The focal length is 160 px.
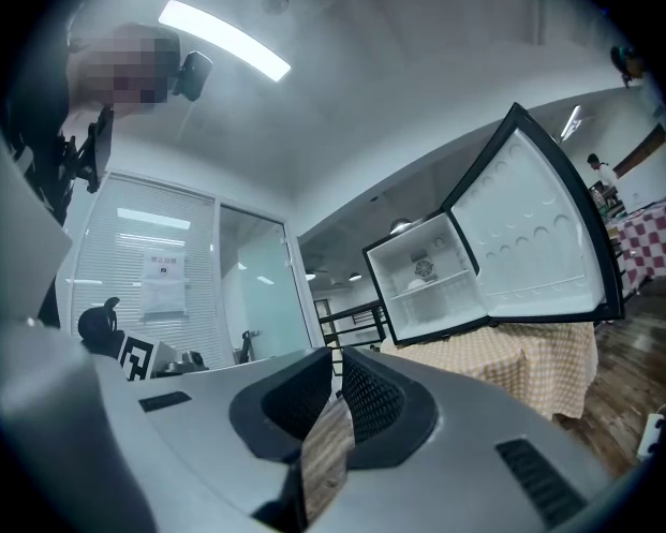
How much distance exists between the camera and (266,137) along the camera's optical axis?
6.386ft

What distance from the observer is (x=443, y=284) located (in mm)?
697

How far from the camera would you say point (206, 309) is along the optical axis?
1.039 metres

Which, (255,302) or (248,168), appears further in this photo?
(248,168)

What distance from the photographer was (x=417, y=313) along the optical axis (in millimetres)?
764

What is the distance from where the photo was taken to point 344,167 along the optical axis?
1913 millimetres

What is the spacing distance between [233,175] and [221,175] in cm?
16.7

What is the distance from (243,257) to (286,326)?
861mm

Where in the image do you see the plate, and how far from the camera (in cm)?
(416,281), 68.2 cm

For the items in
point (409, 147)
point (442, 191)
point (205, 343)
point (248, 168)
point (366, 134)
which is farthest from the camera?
point (442, 191)

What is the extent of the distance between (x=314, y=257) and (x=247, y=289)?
2.944 meters

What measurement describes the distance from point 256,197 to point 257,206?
154 millimetres

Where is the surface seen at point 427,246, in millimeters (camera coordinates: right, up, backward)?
(475, 105, -750)

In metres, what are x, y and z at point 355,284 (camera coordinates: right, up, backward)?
(0.569, -0.461, -4.065)

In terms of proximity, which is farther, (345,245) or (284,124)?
(345,245)

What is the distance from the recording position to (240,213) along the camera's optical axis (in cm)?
169.9

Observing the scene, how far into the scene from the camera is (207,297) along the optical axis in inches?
42.54

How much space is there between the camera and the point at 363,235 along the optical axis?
13.458 feet
